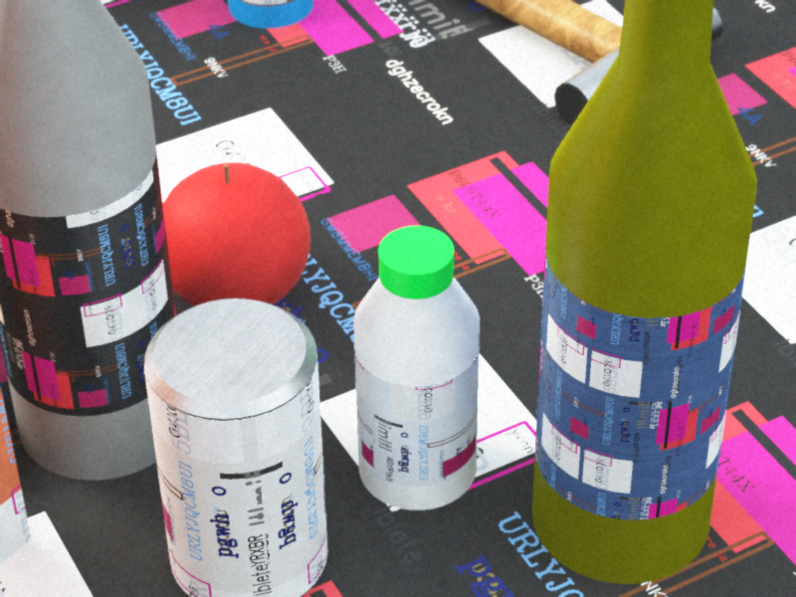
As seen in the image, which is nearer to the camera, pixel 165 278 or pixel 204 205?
pixel 165 278

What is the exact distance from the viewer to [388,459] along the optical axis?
842 millimetres

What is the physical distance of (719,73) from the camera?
109.6 cm

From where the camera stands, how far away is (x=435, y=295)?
793 millimetres

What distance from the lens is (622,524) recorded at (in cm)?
80.3

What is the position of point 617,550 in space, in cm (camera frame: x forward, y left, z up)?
(81.4, -9.0, -10.3)

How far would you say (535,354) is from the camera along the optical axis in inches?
36.64

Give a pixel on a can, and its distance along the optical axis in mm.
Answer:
(239, 449), 747 mm

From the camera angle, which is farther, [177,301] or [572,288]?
[177,301]

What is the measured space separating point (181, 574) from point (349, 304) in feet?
0.630

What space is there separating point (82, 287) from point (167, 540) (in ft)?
0.365

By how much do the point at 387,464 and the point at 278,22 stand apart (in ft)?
1.216

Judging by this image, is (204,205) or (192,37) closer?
(204,205)

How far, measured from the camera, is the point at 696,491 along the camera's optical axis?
804 mm

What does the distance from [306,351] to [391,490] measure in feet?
0.393

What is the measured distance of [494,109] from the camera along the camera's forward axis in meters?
1.073

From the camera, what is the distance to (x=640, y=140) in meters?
0.693

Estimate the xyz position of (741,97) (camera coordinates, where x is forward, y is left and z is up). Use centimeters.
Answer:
(107.9, -18.6, 10.9)
